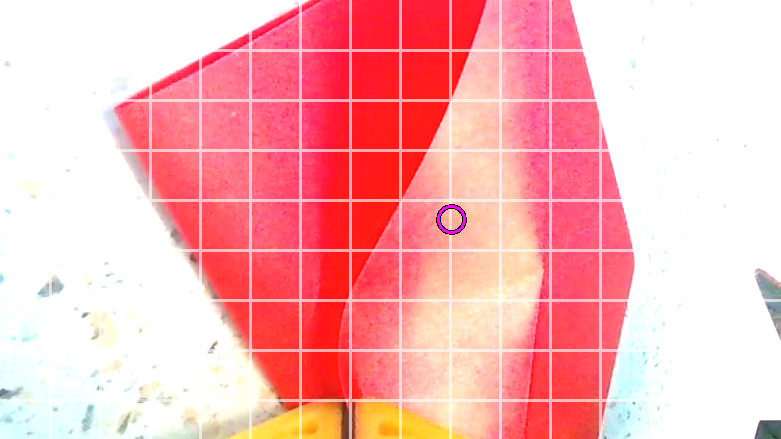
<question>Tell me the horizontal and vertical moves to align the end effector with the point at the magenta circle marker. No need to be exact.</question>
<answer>1 inch to the right, 1 inch up</answer>
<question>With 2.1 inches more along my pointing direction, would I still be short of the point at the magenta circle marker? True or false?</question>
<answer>false</answer>
